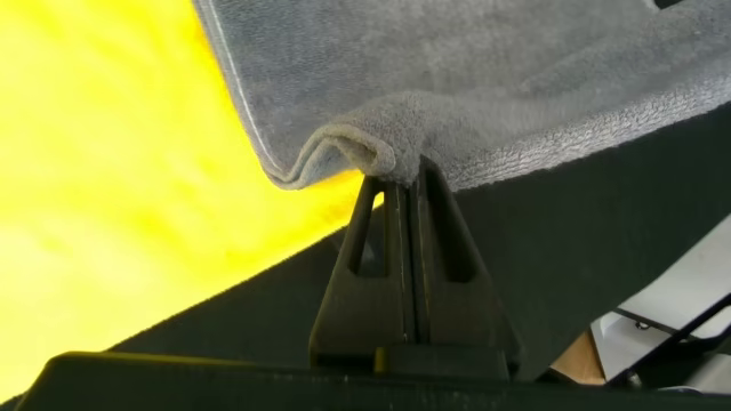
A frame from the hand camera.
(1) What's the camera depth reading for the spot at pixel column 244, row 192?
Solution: About 0.206 m
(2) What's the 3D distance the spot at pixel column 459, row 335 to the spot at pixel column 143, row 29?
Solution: About 0.206 m
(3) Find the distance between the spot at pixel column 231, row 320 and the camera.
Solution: About 0.210 m
